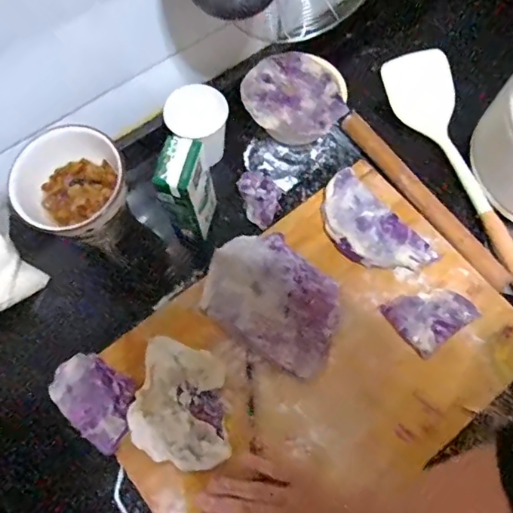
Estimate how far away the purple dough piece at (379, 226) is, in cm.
57.7
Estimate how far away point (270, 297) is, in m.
0.551
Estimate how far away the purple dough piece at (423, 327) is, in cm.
54.5
